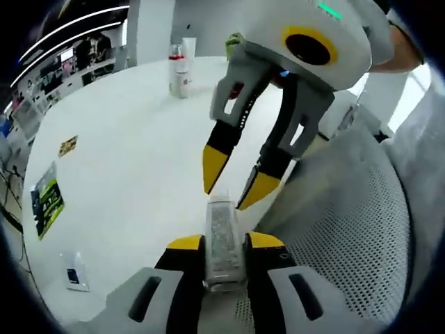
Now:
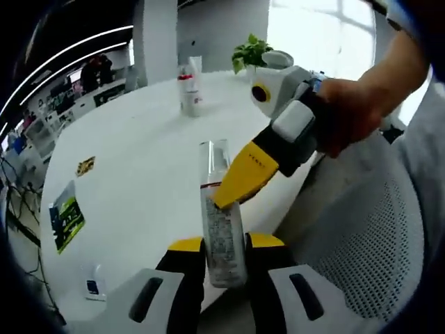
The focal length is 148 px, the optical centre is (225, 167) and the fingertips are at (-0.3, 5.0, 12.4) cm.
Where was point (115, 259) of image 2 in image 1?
[97, 247]
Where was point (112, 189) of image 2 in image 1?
[94, 171]
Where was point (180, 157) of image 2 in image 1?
[166, 138]
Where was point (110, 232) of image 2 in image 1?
[91, 217]
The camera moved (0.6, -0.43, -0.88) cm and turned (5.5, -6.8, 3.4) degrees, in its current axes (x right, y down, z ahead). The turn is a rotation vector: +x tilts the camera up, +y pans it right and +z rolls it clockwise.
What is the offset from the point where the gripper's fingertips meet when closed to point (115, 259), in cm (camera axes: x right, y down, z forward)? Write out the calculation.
In image 1: (97, 247)
Lens distortion: too large to triangulate
Depth ≈ 13.2 cm
Right of the camera ≈ -15.5 cm
Down from the camera ≈ 13.0 cm
Offset = (right, down, depth) - fingertips = (-15.5, 13.0, 13.2) - (-0.3, 5.0, 12.4) = (-15.2, 8.0, 0.8) cm
Between the fingers? no
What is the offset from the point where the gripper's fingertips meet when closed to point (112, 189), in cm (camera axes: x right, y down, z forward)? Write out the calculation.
In image 1: (94, 171)
Lens distortion: too large to triangulate
Depth ≈ 21.9 cm
Right of the camera ≈ -21.5 cm
Down from the camera ≈ 4.3 cm
Offset = (right, down, depth) - fingertips = (-21.5, 4.3, 21.9) - (-0.3, 5.0, 12.4) = (-21.2, -0.7, 9.5) cm
Between the fingers? no
